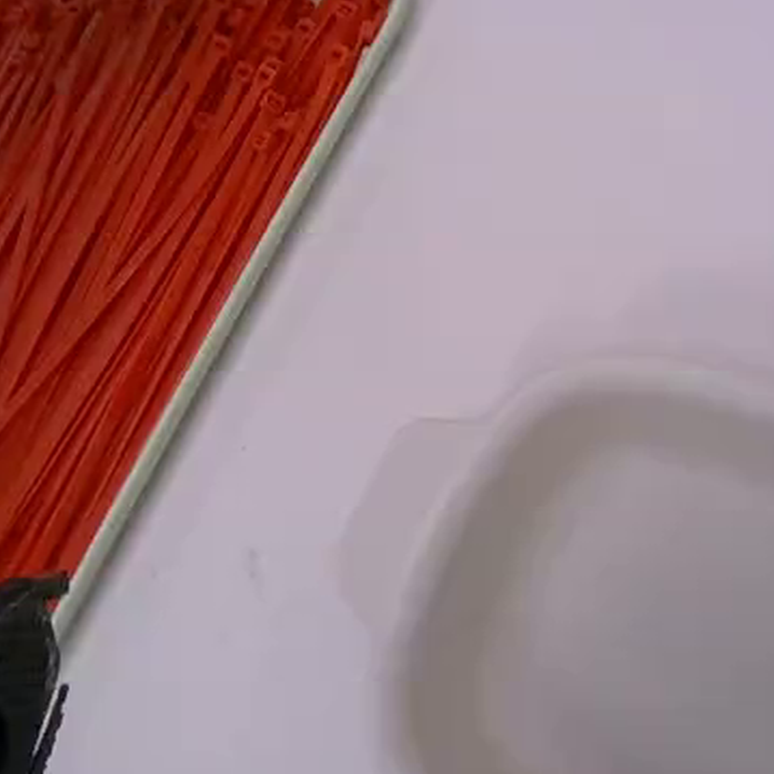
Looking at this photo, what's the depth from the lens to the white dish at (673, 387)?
It's about 0.232 metres away.
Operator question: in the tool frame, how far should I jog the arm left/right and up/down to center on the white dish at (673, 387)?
Go 0.057 metres right and 0.047 metres down.
